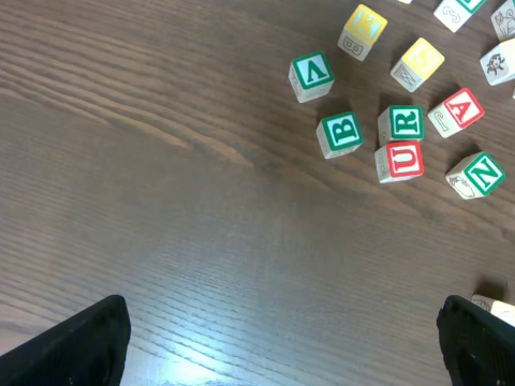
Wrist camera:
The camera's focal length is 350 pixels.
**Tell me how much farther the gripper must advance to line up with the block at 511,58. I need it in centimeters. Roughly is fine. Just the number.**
27

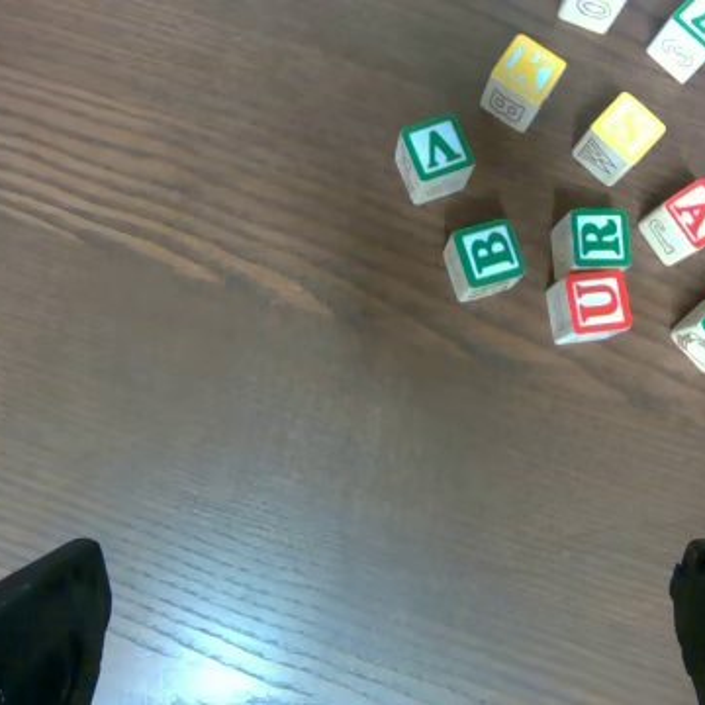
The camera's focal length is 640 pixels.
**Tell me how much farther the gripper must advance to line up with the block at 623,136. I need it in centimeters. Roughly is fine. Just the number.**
27

